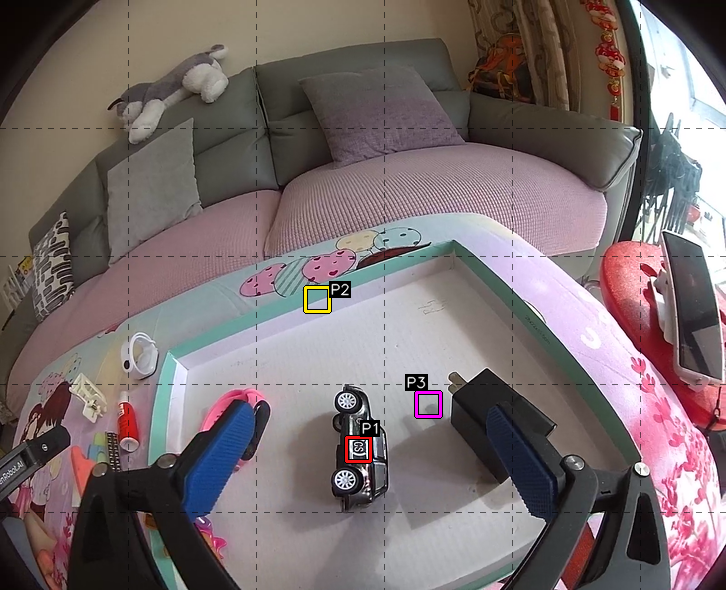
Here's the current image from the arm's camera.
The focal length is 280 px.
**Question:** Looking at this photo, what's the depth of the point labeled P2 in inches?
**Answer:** Somewhere near 9.2in.

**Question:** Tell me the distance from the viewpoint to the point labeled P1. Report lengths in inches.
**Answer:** The camera is 5.1in from the point labeled P1.

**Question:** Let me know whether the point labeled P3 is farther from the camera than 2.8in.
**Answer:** yes

